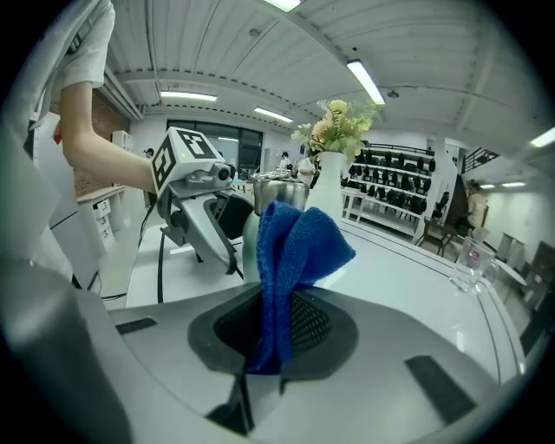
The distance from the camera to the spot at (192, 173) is 14 centimetres.
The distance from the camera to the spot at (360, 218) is 304 centimetres.
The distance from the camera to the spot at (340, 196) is 30 centimetres.
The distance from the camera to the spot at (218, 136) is 376 centimetres.
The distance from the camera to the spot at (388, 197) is 248 centimetres.
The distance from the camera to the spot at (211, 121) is 340 centimetres.
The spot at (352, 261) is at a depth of 22 centimetres.
